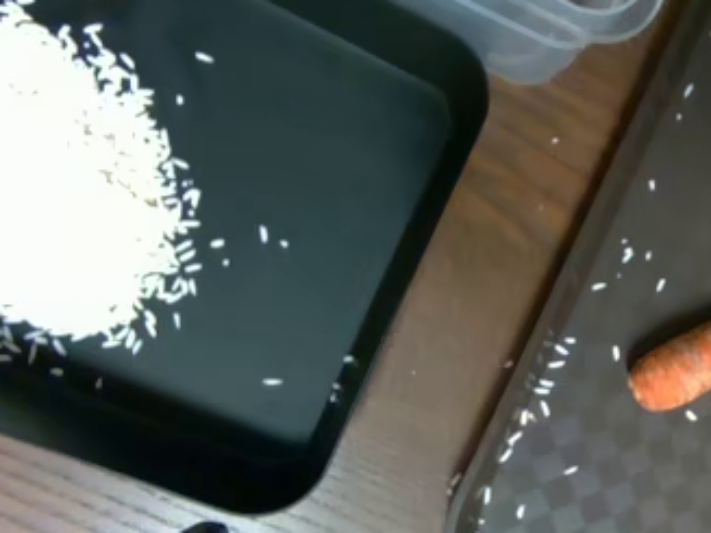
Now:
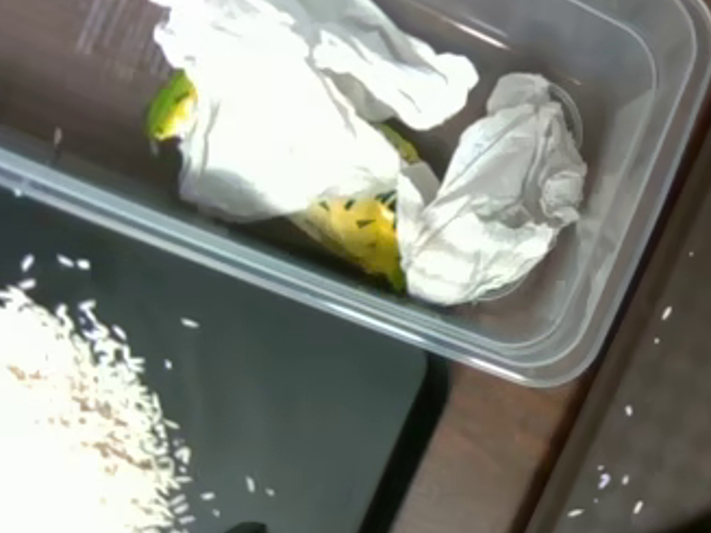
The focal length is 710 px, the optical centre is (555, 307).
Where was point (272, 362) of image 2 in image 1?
[291, 106]
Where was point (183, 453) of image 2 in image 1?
[192, 195]
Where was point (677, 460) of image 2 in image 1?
[698, 240]
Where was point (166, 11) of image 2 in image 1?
out of view
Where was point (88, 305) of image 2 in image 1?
[93, 29]
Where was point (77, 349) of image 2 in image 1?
[80, 73]
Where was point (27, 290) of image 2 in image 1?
[25, 6]
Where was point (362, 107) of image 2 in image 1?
out of view
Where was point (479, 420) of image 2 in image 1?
[503, 187]
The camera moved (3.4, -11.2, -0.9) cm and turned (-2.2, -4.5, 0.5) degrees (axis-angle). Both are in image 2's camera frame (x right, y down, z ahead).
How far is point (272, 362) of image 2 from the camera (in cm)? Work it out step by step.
Same point in image 1: (291, 106)
Lens distortion: small
With the camera's turn undone = (291, 106) rotated by (2.2, 4.5, -0.5) degrees = (348, 84)
Disparity in y = 84 - 362 = -278 px
Pixels from centre = 84 - 307 = -223 px
Depth = (focal length * move down - pixels from centre * move ahead) / disparity = (710 * (-11.2) - (-223) * (-0.9)) / (-278) = (-7952 - 200.7) / (-278) = -8152.7 / (-278) = 29.3 cm
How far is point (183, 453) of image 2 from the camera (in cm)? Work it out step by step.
Same point in image 1: (192, 195)
Lens distortion: small
With the camera's turn undone = (192, 195) rotated by (2.2, 4.5, -0.5) degrees = (257, 174)
Disparity in y = 174 - 453 = -279 px
Pixels from centre = 174 - 307 = -133 px
Depth = (focal length * move down - pixels from centre * move ahead) / disparity = (710 * (-11.2) - (-133) * (-0.9)) / (-279) = (-7952 - 119.7) / (-279) = -8071.7 / (-279) = 28.9 cm
